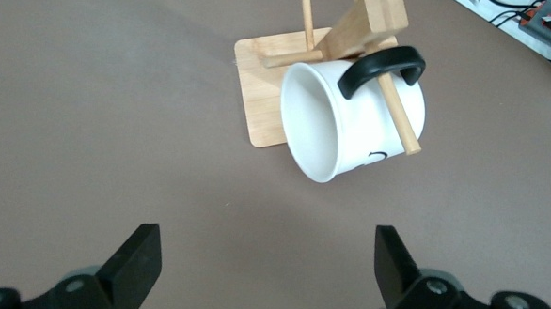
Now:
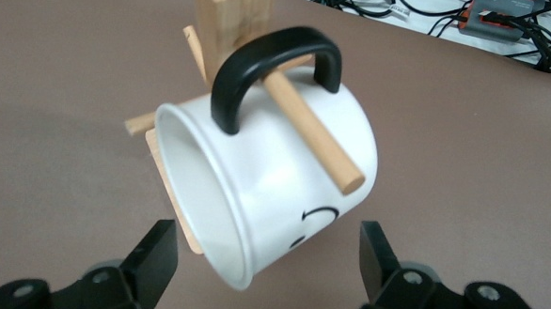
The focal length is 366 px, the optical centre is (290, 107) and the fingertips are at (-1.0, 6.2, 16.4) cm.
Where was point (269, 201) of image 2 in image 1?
[356, 140]
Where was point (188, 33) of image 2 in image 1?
out of view
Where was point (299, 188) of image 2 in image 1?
[373, 137]
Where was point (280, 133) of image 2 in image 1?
[374, 104]
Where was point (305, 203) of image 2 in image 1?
[373, 146]
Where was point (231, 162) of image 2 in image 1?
[344, 114]
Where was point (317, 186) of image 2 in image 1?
[383, 139]
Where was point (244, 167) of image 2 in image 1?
[349, 119]
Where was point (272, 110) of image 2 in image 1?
[373, 88]
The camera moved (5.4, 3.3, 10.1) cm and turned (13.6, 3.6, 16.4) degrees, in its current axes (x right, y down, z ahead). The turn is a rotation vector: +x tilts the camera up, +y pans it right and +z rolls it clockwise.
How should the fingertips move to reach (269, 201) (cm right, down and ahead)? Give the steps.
In image 1: (356, 140)
Lens distortion: small
Without the rotation = (356, 140) rotated by (-13.6, -3.6, -16.4) degrees = (355, 211)
Shift in x = 355 - 269 = 86 px
Pixels from centre = 355 - 290 = 65 px
Depth = (focal length × move right - pixels from centre × move ahead) / shift = (366 × 5.4 - 65 × 10.1) / 86 = (1976.4 - 656.5) / 86 = 1319.9 / 86 = 15.3 cm
Right of the camera = (x - centre x) × depth / focal length = (269 - 290) × 15.3 / 366 = -0.9 cm
Down from the camera = (y - centre y) × depth / focal length = (201 - 107) × 15.3 / 366 = 3.9 cm
From the fingertips = (right, down, depth) - fingertips = (-0.9, 3.9, 15.3) - (-1.0, 6.2, 16.4) = (0.1, -2.3, -1.1) cm
Would the fingertips close on that exact spot? no
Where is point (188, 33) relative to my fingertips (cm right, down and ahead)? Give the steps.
In image 1: out of view, so can't triangulate
Depth by eye ≈ 31.5 cm
Right of the camera = (x - centre x) × depth / focal length = (188 - 290) × 31.5 / 366 = -8.8 cm
Down from the camera = (y - centre y) × depth / focal length = (33 - 107) × 31.5 / 366 = -6.4 cm
From the fingertips = (right, down, depth) - fingertips = (-8.8, -6.4, 31.5) - (-1.0, 6.2, 16.4) = (-7.8, -12.6, 15.1) cm
Would the fingertips close on that exact spot? no
